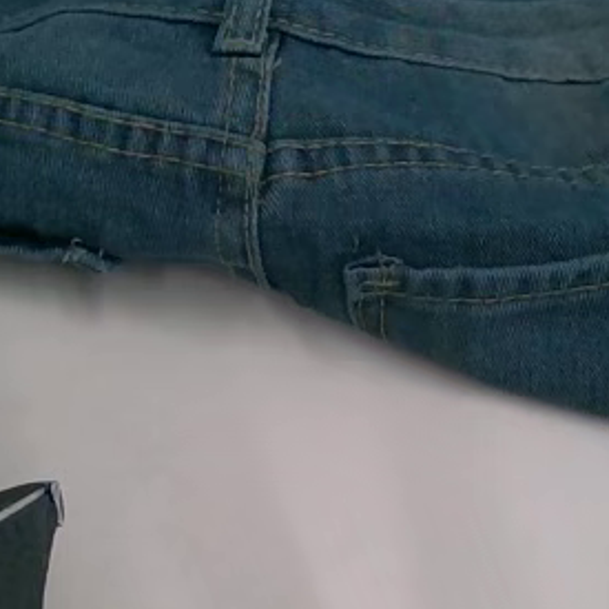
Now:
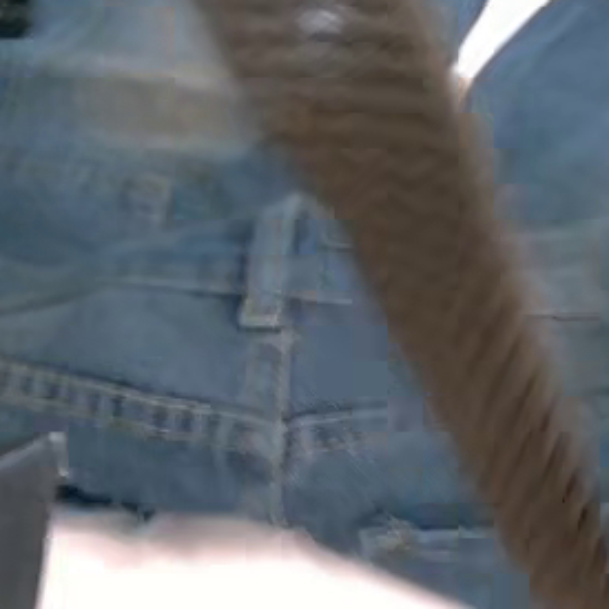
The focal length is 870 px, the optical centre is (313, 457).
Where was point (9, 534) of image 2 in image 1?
on the gripper
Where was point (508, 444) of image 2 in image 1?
moved
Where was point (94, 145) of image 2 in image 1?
out of view
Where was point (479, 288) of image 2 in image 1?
moved
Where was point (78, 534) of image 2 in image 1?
[31, 281]
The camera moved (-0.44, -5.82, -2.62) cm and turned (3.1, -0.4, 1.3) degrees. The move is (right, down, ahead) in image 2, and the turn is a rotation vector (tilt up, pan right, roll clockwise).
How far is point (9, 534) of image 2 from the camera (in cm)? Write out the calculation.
Same point in image 1: it moves with the camera, so can't triangulate
Depth ≈ 8.8 cm
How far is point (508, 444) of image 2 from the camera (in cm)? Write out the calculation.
Same point in image 1: it moved, so can't triangulate
Depth ≈ 9.7 cm
